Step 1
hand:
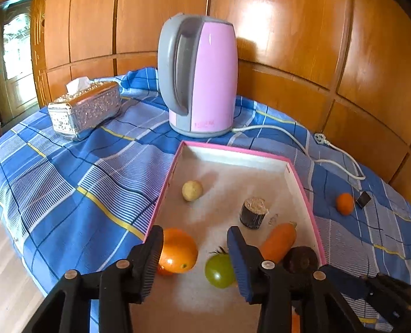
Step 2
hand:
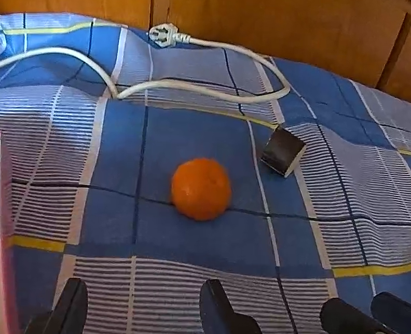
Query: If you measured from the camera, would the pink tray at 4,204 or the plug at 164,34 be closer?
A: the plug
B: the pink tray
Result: B: the pink tray
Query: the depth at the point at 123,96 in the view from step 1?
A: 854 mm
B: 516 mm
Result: B: 516 mm
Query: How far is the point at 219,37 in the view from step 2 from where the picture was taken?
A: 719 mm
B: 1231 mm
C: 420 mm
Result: C: 420 mm
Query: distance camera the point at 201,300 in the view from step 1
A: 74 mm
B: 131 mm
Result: B: 131 mm
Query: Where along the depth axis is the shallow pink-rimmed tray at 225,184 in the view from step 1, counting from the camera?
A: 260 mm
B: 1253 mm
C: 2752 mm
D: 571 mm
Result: A: 260 mm
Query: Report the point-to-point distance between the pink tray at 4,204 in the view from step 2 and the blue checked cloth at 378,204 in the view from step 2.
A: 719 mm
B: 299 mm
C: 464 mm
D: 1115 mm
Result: B: 299 mm
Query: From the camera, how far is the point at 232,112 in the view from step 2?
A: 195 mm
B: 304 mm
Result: B: 304 mm
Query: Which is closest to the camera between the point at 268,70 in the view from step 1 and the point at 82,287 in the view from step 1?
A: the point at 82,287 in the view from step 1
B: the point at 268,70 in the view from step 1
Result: A: the point at 82,287 in the view from step 1
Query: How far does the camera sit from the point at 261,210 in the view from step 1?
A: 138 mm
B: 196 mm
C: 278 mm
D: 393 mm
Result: B: 196 mm
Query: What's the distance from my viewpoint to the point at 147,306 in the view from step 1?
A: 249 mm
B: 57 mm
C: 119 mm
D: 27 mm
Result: C: 119 mm
